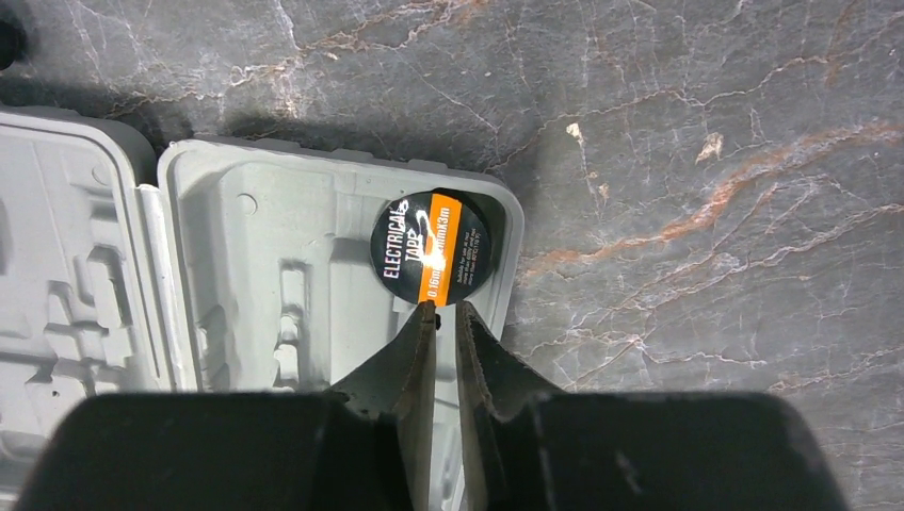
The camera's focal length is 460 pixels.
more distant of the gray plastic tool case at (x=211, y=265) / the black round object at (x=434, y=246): gray plastic tool case
